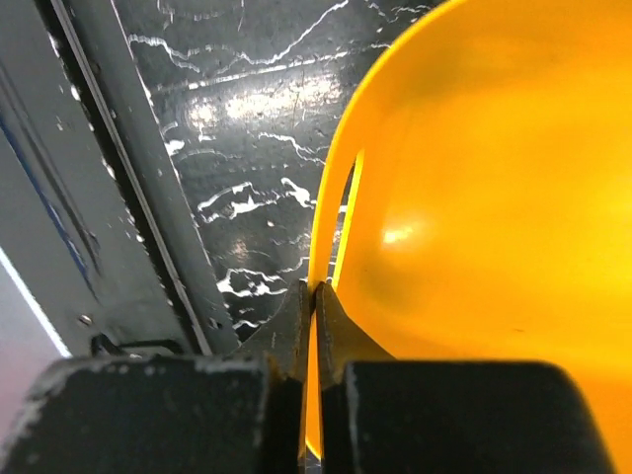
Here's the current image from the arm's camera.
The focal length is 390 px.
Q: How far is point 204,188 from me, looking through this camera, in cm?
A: 25.1
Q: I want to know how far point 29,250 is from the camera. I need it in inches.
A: 11.5
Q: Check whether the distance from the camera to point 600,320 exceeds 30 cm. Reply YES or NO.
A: NO
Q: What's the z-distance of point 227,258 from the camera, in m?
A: 0.275
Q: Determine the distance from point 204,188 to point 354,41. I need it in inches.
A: 5.0
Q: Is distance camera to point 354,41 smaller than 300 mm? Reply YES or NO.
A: YES
